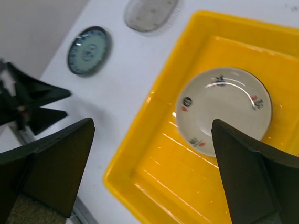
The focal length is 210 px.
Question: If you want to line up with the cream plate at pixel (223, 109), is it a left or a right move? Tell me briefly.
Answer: The answer is right.

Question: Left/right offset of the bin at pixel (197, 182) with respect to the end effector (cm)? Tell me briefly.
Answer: From here, 7.0 cm right.

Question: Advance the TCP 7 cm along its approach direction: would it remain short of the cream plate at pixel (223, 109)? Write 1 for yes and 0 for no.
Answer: 1

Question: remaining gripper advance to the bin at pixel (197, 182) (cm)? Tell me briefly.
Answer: 3.3 cm along the approach axis.

